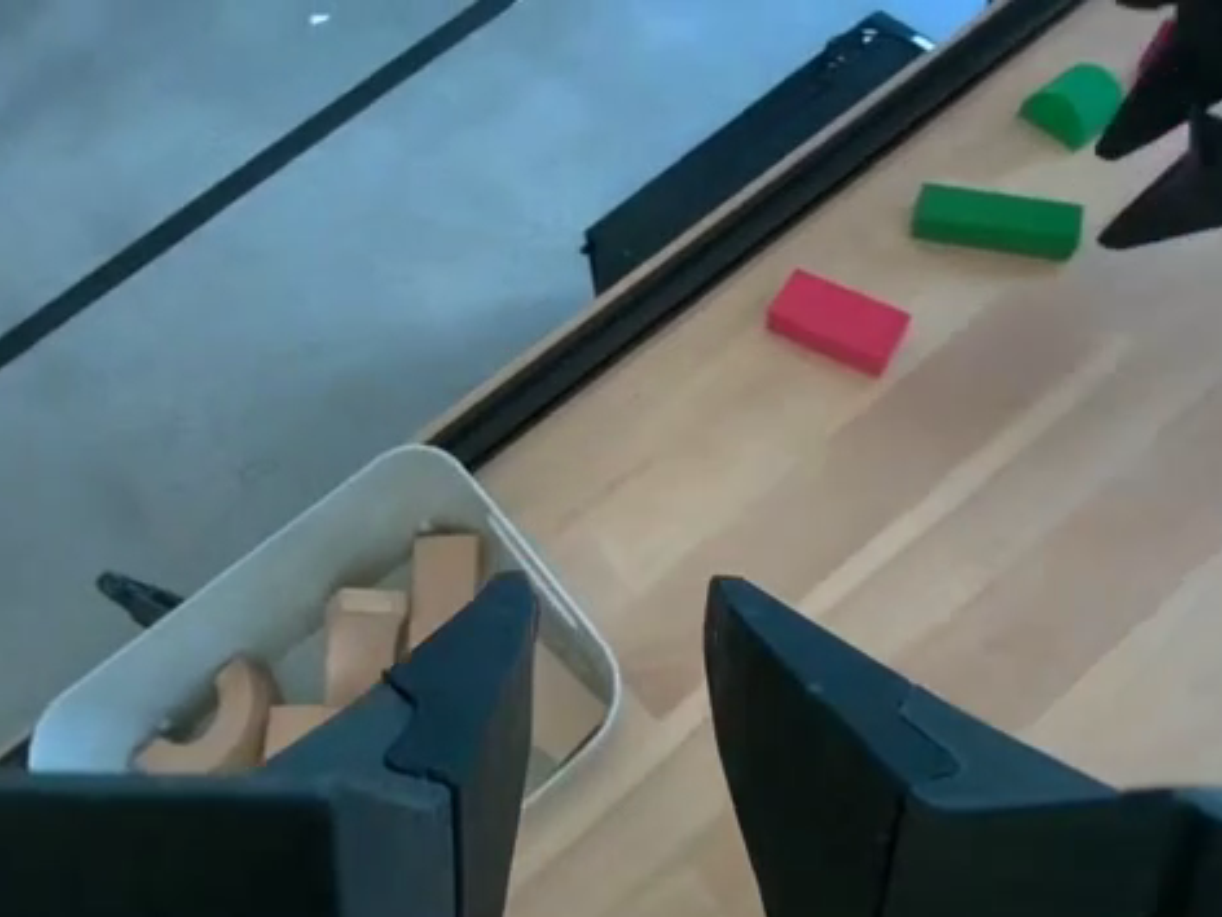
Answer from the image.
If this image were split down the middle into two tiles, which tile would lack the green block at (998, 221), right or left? Left.
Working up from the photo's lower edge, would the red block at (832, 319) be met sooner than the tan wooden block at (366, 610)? No.
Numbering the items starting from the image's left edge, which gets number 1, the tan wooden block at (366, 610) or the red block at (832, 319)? The tan wooden block.
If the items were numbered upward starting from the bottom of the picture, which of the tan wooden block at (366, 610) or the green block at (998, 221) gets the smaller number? The tan wooden block.
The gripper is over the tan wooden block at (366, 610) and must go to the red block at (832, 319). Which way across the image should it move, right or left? Right.
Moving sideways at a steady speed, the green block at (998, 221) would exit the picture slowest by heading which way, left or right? Left.
